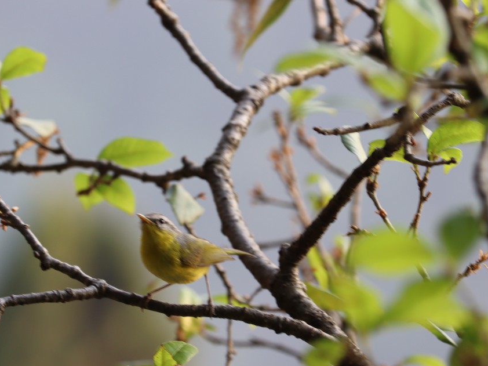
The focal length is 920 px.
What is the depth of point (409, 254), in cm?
63.5
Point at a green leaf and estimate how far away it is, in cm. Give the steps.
Position in the image: (427, 305)
Endpoints: (389, 307), (461, 304)
Size in the image = √((461 − 389)² + (307 − 304)²) = 72 px
Real size ≈ 4.9 cm
Depth = focal length × real size ÷ size in the image = 920 × 4.9 ÷ 72 = 62.6 cm
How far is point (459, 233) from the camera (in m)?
0.631
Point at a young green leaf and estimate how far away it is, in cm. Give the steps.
Position in the image: (389, 252)
Endpoints: (350, 252), (432, 253)
Size in the image = √((432 − 350)² + (253 − 252)²) = 82 px
Real size ≈ 5.6 cm
Depth = focal length × real size ÷ size in the image = 920 × 5.6 ÷ 82 = 62.8 cm
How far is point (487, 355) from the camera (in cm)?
65.4
